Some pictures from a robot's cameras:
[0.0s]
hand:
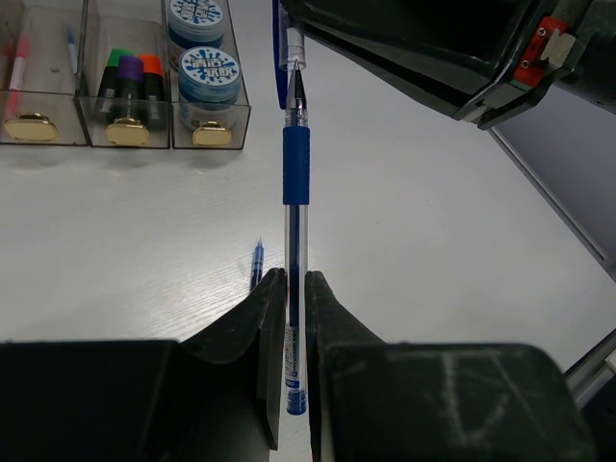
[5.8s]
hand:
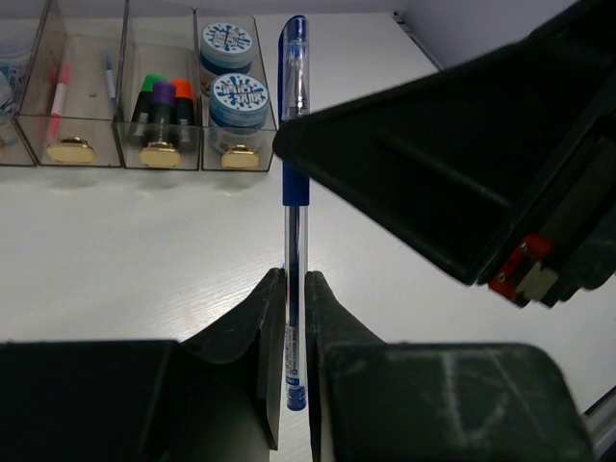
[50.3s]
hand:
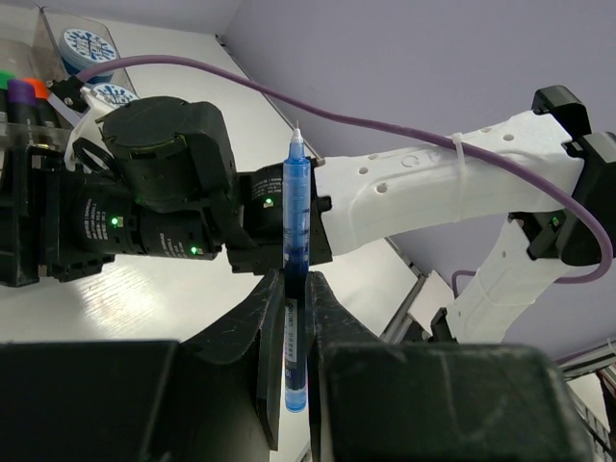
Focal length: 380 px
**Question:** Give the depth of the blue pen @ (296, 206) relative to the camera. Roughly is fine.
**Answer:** The blue pen @ (296, 206) sits about 134 mm away.

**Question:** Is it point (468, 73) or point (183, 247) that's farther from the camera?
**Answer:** point (468, 73)

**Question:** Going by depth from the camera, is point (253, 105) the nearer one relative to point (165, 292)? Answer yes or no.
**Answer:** no

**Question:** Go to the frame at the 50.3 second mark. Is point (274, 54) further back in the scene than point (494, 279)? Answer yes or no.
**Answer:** yes

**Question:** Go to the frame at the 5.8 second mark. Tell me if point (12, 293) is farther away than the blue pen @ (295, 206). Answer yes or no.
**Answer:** yes

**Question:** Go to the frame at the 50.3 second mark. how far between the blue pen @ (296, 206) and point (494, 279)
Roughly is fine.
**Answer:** Roughly 316 mm in a straight line.

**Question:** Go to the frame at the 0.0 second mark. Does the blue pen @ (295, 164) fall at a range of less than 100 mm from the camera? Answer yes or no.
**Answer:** no

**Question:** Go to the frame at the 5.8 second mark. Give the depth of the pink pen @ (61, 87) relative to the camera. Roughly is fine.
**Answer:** Around 417 mm.

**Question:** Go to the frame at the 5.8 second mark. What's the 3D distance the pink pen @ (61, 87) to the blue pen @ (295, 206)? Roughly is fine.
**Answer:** Roughly 417 mm.

